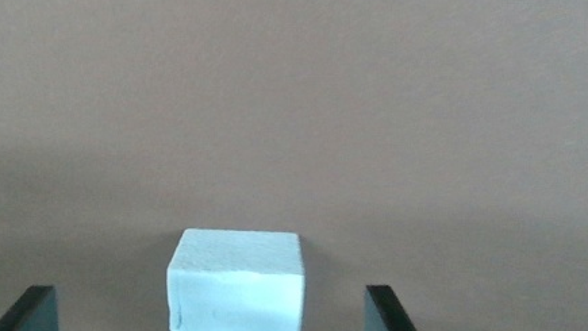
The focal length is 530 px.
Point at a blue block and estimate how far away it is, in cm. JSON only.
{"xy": [235, 283], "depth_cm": 21.3}
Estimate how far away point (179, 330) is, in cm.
21.7
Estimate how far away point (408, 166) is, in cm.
27.2
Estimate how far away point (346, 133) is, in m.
0.270
